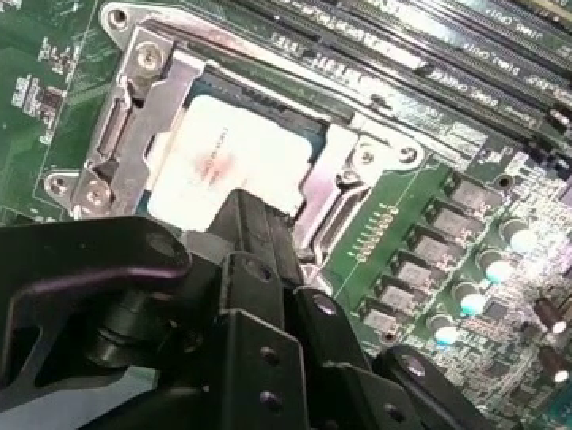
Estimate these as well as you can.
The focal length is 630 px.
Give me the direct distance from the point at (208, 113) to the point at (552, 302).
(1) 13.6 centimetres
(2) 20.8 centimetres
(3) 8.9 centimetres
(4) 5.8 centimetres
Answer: (1)
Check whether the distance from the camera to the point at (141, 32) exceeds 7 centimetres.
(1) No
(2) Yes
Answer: (2)
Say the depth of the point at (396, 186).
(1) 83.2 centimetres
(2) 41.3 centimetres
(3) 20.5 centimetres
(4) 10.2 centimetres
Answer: (3)
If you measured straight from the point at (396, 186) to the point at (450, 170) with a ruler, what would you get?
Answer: 1.7 centimetres
